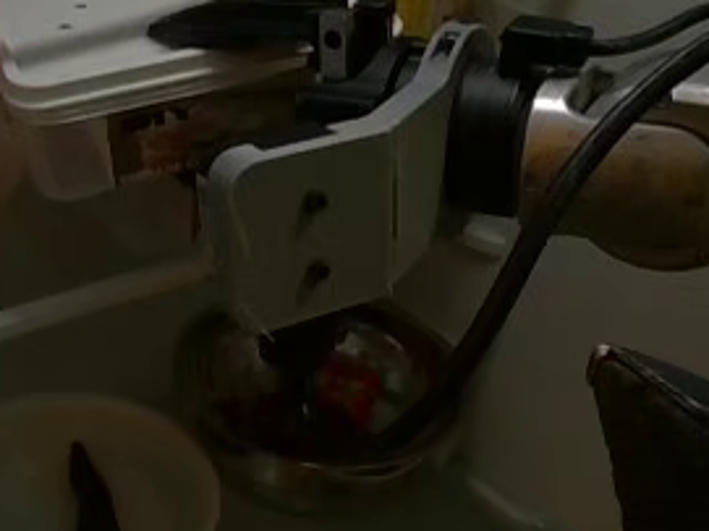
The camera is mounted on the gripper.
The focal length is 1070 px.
[request] Length of the straight line joining the white bowl @ x=79, y=513 and the dark bowl @ x=323, y=401?
[reply] around 6.7 inches
[request] camera to the white bowl @ x=79, y=513 distance pls
[reply] around 23.2 inches
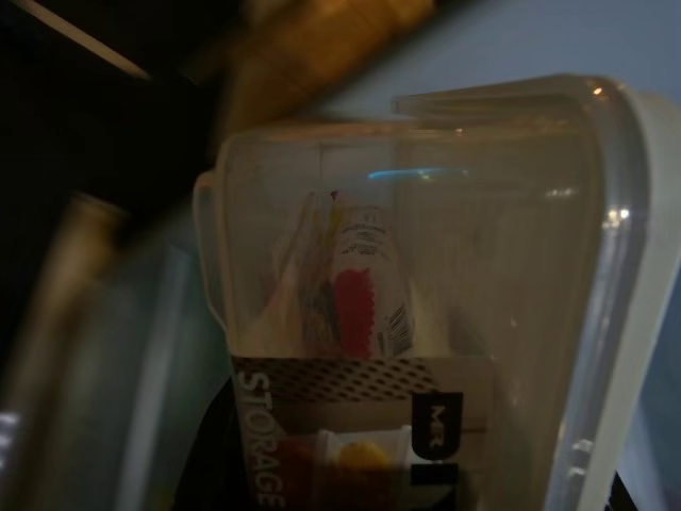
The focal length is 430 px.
[request] Length of the straight line joining pixel x=259, y=375 and pixel x=365, y=470?
[reply] around 0.8 inches
[request] camera to pixel x=365, y=470 distance pls
[reply] around 2.4 inches
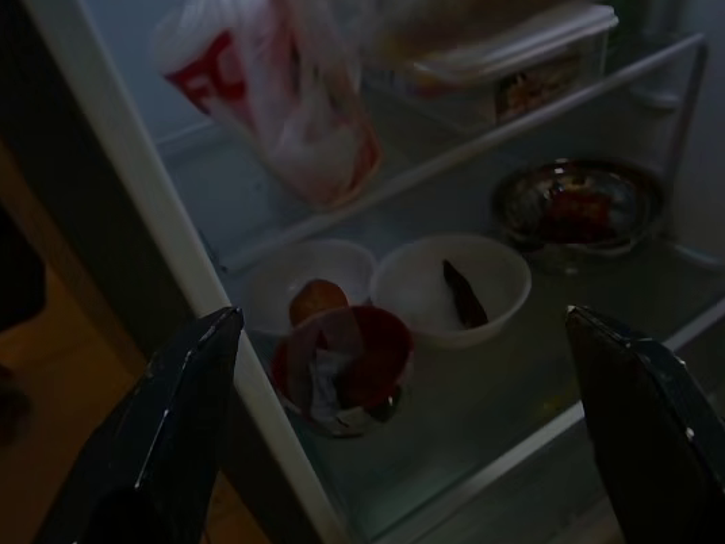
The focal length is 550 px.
[request] Length of the straight line joining the white bowl @ x=457, y=291 and pixel x=180, y=283?
[reply] around 16.4 inches
[request] camera to the white bowl @ x=457, y=291 distance pls
[reply] around 23.2 inches
